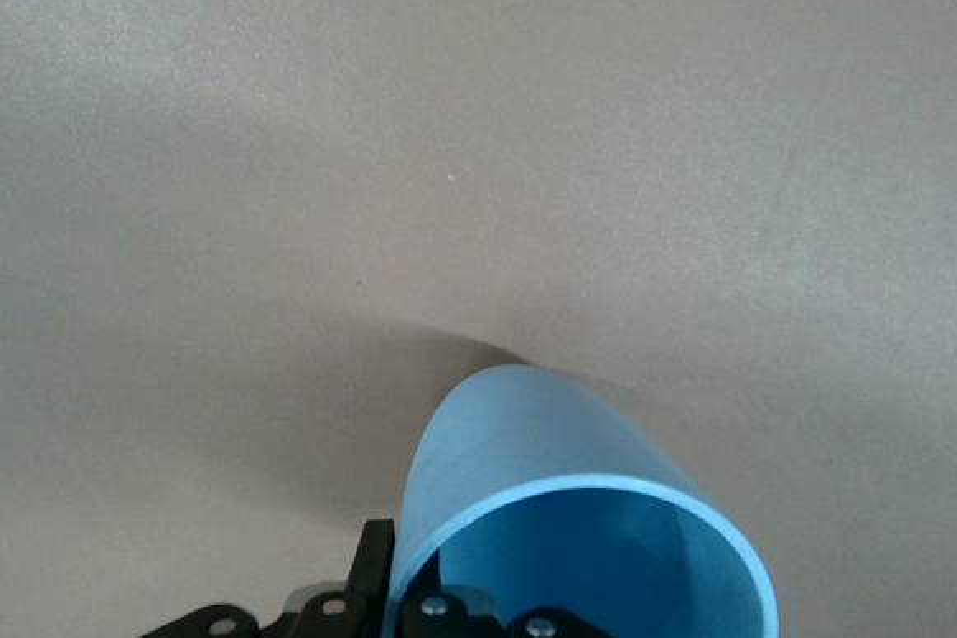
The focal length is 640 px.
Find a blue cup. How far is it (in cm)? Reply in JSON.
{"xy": [590, 549], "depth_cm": 19.3}
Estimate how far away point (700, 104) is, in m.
0.20
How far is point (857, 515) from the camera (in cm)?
23.2
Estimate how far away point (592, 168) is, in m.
0.21
